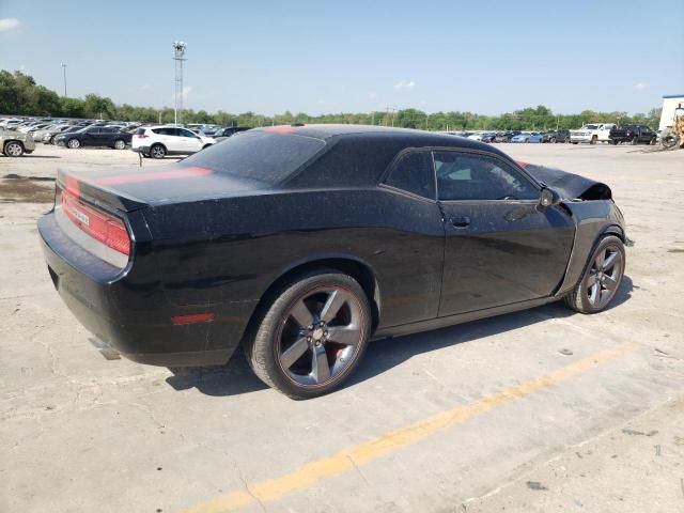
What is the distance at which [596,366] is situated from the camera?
408cm

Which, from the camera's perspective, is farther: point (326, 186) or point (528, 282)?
point (528, 282)

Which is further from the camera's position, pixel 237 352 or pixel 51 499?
pixel 237 352

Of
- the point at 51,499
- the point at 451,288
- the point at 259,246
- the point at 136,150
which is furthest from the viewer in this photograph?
the point at 136,150

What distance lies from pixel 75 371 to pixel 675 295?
580cm

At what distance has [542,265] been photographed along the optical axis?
14.6 feet

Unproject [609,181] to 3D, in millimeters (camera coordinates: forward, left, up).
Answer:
(17875, -8638, 2431)

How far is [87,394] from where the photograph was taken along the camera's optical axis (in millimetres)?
3279

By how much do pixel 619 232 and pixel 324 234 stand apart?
3.41m

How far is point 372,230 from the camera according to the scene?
338cm

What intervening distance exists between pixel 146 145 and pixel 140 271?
2392cm

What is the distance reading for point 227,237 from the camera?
2834mm

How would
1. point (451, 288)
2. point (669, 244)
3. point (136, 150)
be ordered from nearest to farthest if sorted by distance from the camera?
point (451, 288) → point (669, 244) → point (136, 150)

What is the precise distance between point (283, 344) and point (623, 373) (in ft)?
8.09

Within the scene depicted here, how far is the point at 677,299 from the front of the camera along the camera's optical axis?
19.0 feet

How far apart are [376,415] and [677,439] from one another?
1.69 metres

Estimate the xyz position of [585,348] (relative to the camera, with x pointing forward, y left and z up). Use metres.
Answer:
(4.39, -1.93, -0.73)

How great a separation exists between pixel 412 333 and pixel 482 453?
1321 mm

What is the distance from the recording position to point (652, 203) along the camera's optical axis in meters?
12.9

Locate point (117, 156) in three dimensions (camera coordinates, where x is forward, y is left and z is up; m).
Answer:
(25.30, 10.27, 4.56)

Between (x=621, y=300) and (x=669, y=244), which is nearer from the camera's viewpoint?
(x=621, y=300)

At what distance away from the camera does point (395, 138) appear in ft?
12.3

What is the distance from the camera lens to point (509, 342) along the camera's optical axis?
4445mm
